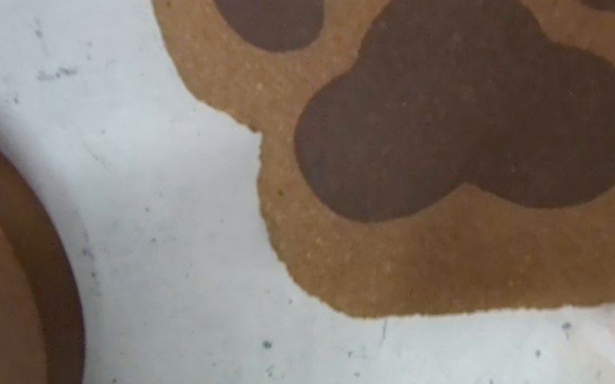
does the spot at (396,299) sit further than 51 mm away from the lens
yes
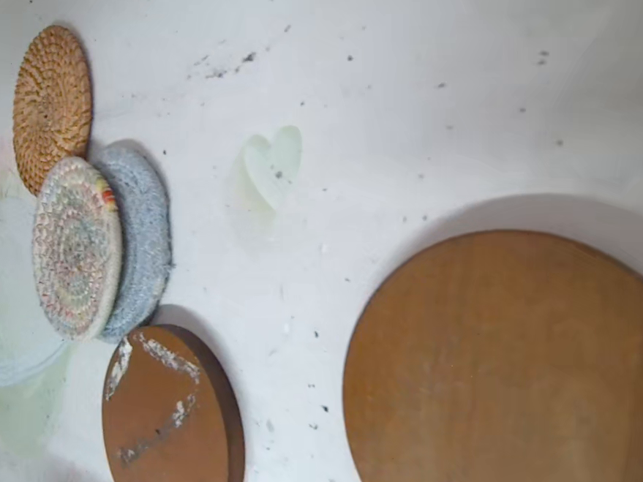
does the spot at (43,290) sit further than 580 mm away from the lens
no
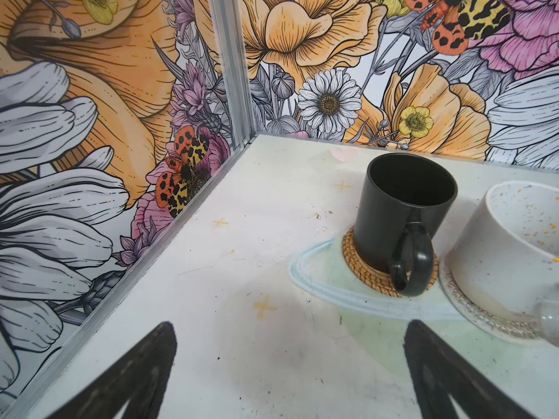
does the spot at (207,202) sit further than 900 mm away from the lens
no
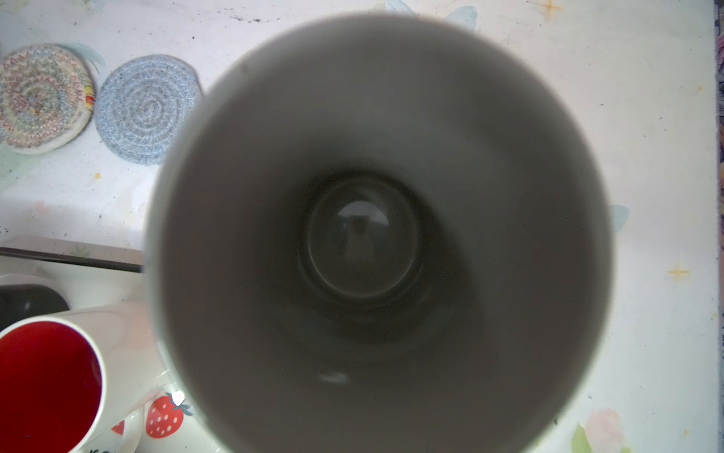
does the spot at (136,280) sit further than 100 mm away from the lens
yes
